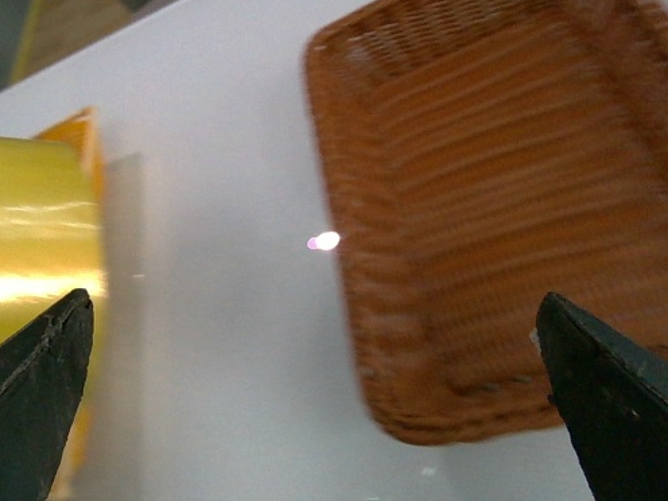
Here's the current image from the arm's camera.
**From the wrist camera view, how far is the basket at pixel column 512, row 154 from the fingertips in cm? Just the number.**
35.0

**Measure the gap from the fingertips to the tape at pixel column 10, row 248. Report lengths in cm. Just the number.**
11.9

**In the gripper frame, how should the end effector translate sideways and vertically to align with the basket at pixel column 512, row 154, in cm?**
right by 17.2, down by 11.0

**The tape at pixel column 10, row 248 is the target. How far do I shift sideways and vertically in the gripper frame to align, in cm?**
left by 9.3, down by 3.5

